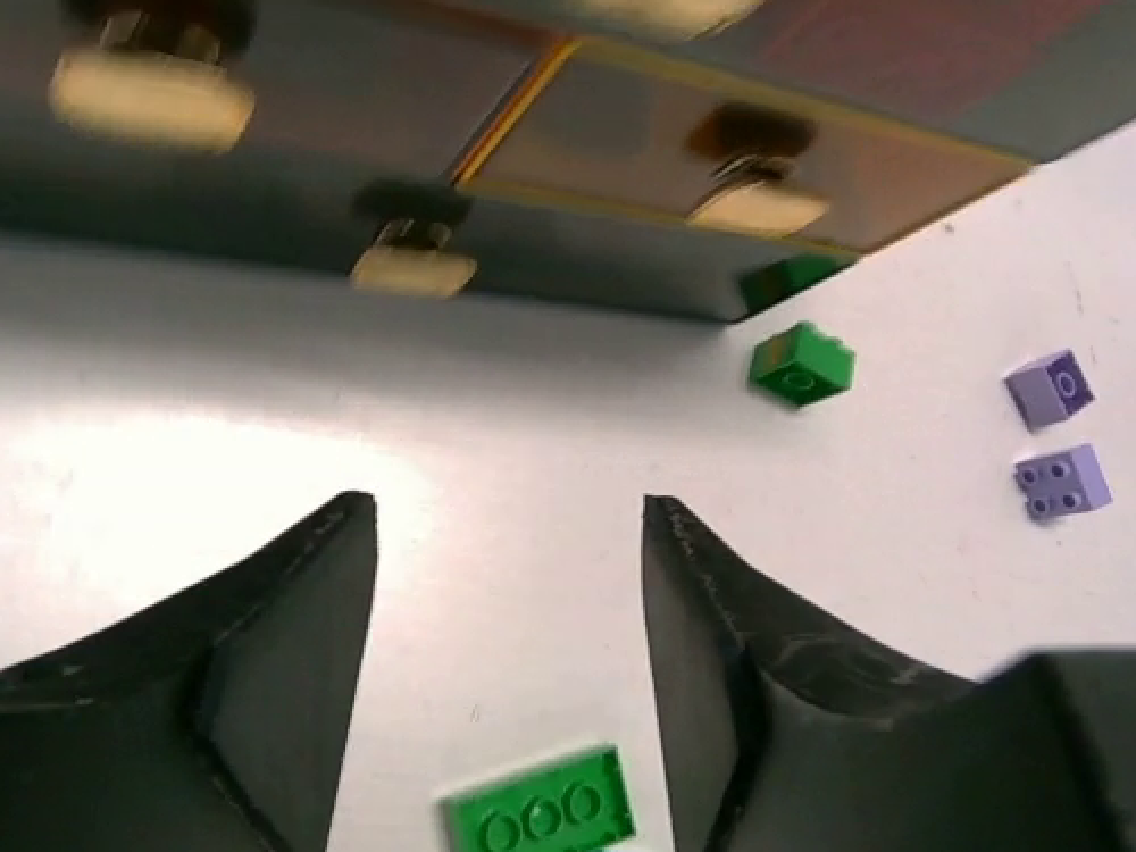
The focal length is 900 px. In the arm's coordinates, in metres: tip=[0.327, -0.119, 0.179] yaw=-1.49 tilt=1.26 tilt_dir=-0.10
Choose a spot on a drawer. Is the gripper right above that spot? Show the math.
Drawer: at (628, 132)
Going straight down, the gripper lands at: (271, 610)
Error right in the picture ~ 0.053 m
Error up in the picture ~ 0.116 m
Picture right, in the arm's axes = (cos(yaw), sin(yaw)) = (cos(-1.49), sin(-1.49)) = (0.081, -0.997)
Picture up, in the arm's axes = (-sin(yaw), cos(yaw)) = (0.997, 0.081)
Move = error right * picture right + error up * picture up = 0.053 * (0.081, -0.997) + 0.116 * (0.997, 0.081) = (0.120, -0.043) m
New position = tip + move = (0.327, -0.119) + (0.120, -0.043) = (0.447, -0.162) m
Distance to move = sqrt(0.120**2 + (-0.043)**2) = 0.127 m
Lined up (within 0.02 m)? 0.127 >= 0.02, so no
